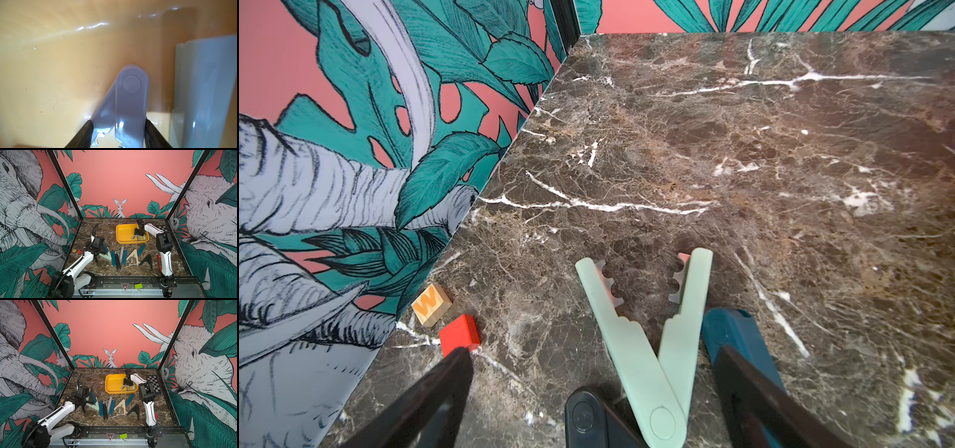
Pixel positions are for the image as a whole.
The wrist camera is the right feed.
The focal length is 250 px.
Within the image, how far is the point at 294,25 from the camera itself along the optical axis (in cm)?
19.9

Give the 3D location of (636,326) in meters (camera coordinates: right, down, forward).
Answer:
(0.035, 0.080, 0.197)

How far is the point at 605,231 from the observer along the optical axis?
0.27 meters

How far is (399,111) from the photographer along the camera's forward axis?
0.28 metres

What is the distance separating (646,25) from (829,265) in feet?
1.42

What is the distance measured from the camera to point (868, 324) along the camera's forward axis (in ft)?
0.61

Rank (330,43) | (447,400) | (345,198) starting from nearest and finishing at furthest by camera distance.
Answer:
(447,400)
(330,43)
(345,198)

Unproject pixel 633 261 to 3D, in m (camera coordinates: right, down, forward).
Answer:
(0.041, 0.041, 0.249)

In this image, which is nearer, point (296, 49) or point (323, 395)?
point (296, 49)

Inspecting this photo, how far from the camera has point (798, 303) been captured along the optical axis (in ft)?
0.66

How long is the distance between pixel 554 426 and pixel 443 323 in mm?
152

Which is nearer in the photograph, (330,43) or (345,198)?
(330,43)

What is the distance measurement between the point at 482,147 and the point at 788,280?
0.41 m

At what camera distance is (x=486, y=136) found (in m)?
0.40

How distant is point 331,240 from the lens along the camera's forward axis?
0.25 metres

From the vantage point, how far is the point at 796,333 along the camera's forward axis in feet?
0.63

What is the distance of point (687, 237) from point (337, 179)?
345 millimetres

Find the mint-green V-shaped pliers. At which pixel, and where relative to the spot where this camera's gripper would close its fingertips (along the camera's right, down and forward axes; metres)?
(626, 349), offset (0.027, 0.043, 0.095)
